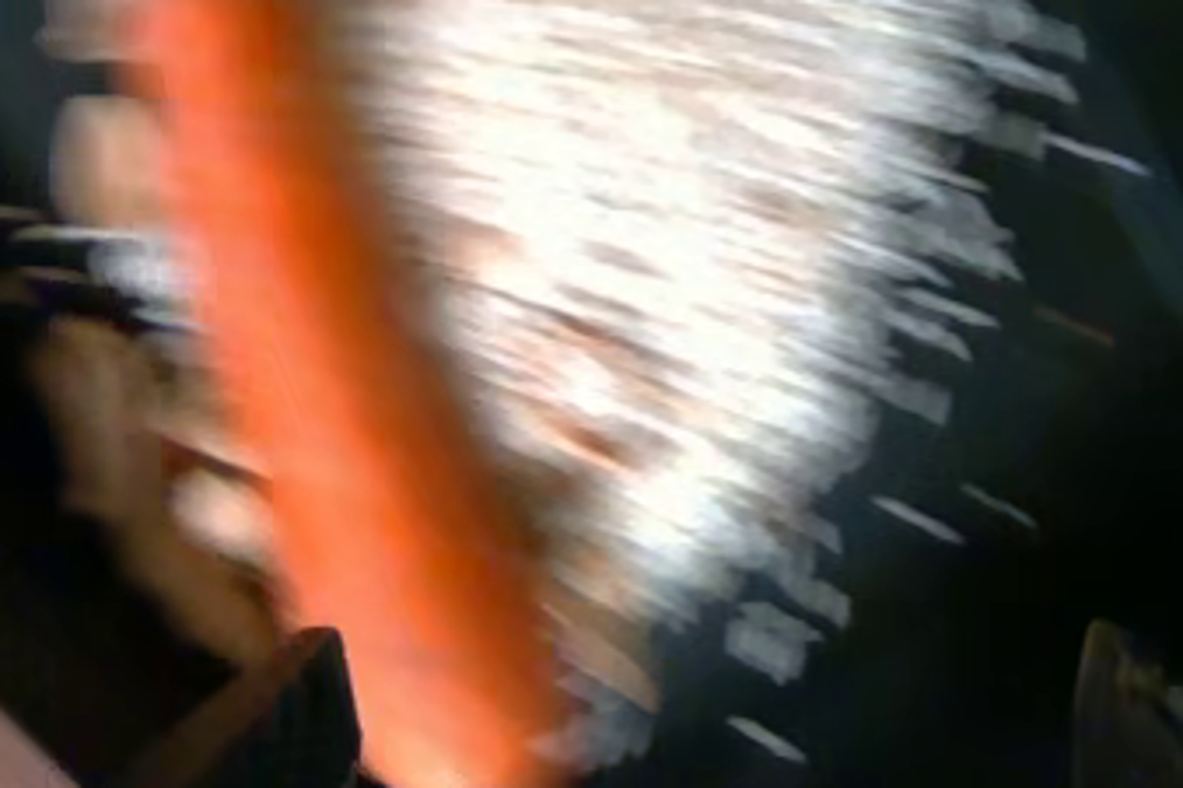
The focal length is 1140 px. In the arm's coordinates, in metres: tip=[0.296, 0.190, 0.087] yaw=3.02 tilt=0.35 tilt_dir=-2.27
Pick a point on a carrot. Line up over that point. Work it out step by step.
Carrot: pixel (407, 562)
Where the gripper would land: (607, 401)
Offset right in the image: about -0.030 m
Offset up in the image: about -0.016 m
Image right, in the arm's axes = (cos(yaw), sin(yaw)) = (cos(3.02), sin(3.02)) = (-0.993, 0.121)
Image up, in the arm's axes = (-sin(yaw), cos(yaw)) = (-0.121, -0.993)
Move = offset right * image right + offset up * image up = -0.030 * (-0.993, 0.121) + (-0.016) * (-0.121, -0.993) = (0.032, 0.012) m
Target = tip + move = (0.296, 0.190) + (0.032, 0.012) = (0.328, 0.202) m
Length of the move = sqrt(0.032^2 + 0.012^2) = 0.034 m
Lined up already (within 0.02 m)? 0.034 >= 0.02, so no
